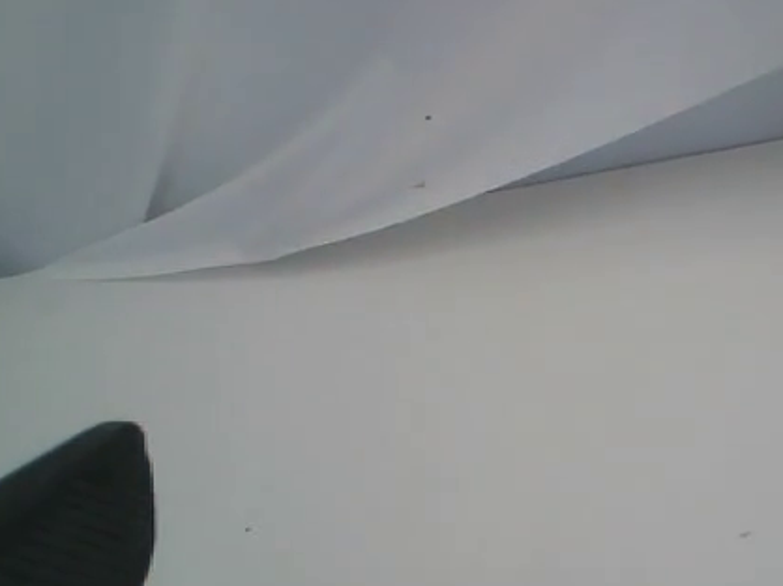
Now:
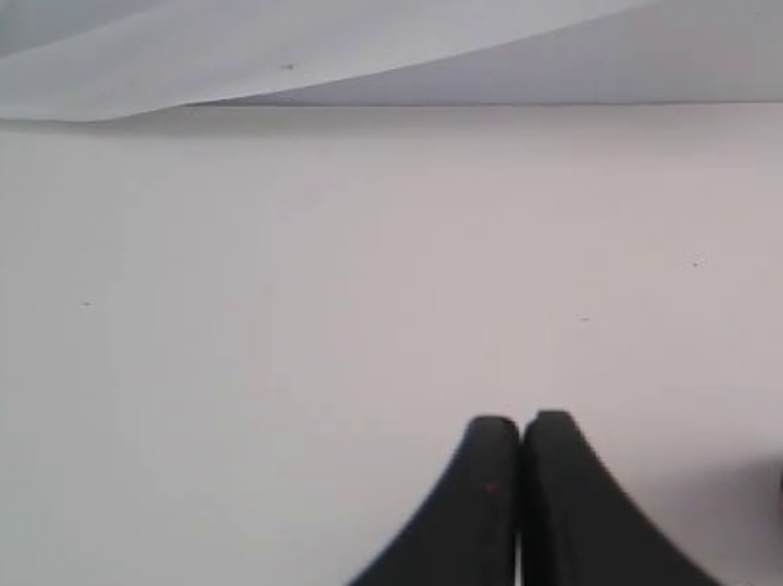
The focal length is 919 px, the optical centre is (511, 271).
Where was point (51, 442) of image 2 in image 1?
out of view
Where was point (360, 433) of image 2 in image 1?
out of view
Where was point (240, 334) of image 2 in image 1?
[392, 569]
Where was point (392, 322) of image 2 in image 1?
[540, 547]
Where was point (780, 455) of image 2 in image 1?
out of view
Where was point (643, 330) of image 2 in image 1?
out of view
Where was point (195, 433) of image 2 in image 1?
out of view
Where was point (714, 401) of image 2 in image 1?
out of view
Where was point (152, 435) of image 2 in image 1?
out of view
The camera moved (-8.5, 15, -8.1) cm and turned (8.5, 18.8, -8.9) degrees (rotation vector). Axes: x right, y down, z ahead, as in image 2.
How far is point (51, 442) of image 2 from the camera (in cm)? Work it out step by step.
Match in image 1: out of view, so can't triangulate
Estimated depth ≈ 38.7 cm
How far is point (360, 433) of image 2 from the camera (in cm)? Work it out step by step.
Match in image 1: out of view, so can't triangulate
Estimated depth ≈ 39.1 cm
